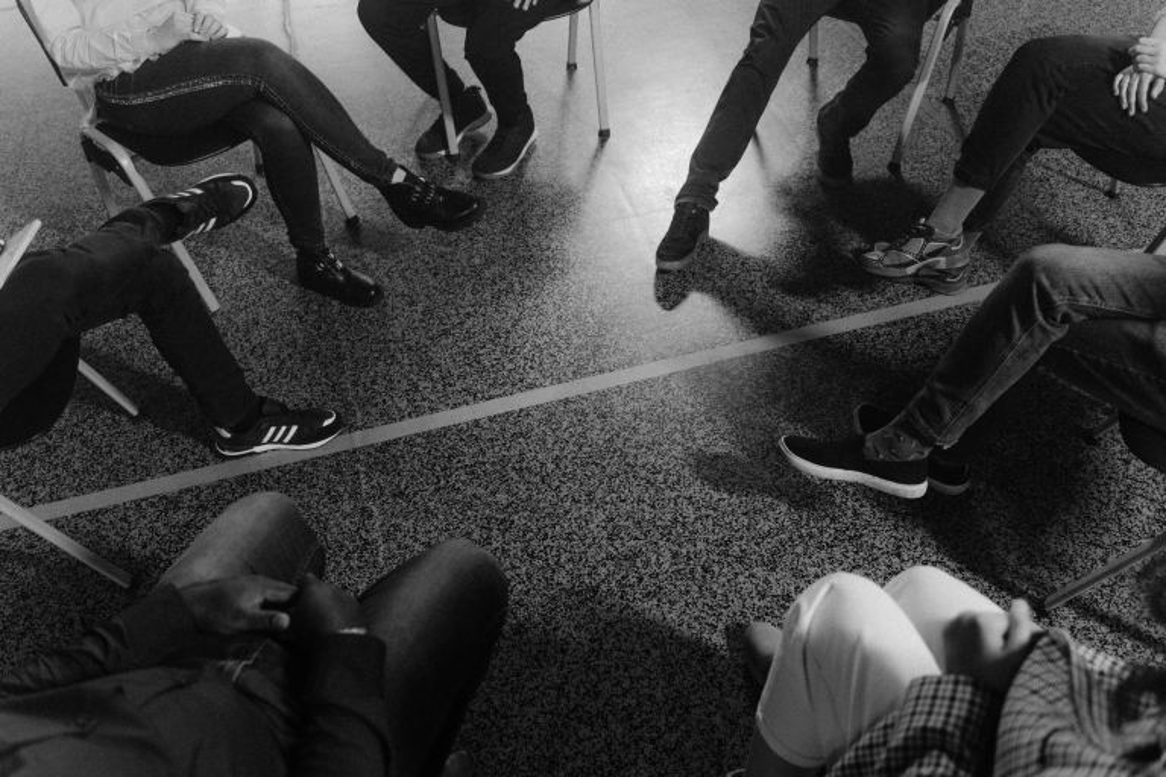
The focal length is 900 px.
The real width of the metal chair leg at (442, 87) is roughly 0.03m.
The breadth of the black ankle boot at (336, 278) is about 0.08m.
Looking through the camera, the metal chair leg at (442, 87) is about 2.27m away.
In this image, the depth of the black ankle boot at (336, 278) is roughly 2.00m.
